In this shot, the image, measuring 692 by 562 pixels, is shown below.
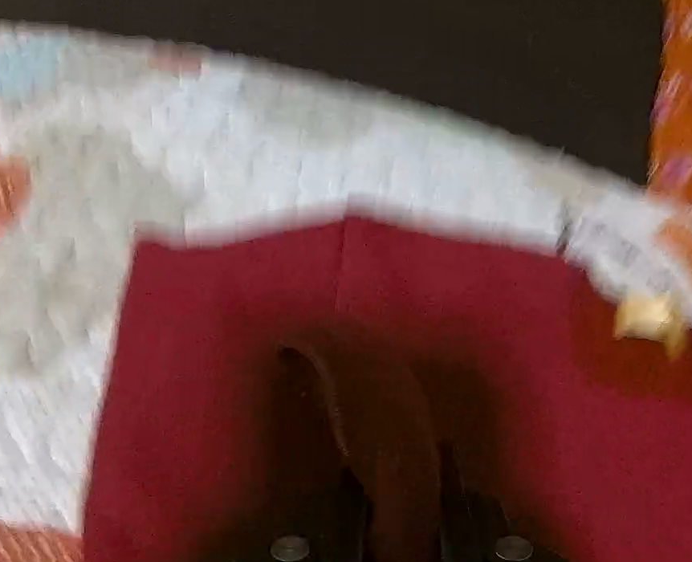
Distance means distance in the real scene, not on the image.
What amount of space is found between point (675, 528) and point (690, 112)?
0.310 m

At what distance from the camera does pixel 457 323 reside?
0.174 m

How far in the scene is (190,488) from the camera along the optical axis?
0.117 metres

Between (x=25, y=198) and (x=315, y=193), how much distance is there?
142mm

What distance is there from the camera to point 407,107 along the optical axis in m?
0.318

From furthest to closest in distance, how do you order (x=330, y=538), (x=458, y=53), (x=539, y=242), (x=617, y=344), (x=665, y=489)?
(x=458, y=53)
(x=539, y=242)
(x=617, y=344)
(x=665, y=489)
(x=330, y=538)

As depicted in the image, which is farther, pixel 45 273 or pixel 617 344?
pixel 617 344

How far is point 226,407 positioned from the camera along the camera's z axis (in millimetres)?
130

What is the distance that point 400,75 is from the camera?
1.066 feet

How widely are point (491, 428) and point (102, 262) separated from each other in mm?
164

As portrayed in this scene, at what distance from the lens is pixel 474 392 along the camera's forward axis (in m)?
0.160

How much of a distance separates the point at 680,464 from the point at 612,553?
0.165 ft

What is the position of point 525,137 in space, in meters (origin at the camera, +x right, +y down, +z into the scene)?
(0.130, -0.110, 0.341)

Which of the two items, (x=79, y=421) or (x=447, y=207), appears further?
(x=447, y=207)

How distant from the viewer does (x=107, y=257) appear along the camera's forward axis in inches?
7.49

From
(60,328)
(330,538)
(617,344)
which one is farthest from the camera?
(617,344)

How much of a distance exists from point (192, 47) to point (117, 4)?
3.22 inches

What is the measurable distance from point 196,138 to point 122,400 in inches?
6.05

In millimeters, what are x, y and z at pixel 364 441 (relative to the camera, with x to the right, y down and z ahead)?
(4, 33, 97)

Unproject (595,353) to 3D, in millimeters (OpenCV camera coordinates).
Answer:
(108, 30, 193)

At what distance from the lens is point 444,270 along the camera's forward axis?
0.607 feet

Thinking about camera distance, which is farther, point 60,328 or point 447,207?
point 447,207

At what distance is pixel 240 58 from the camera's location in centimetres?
31.7
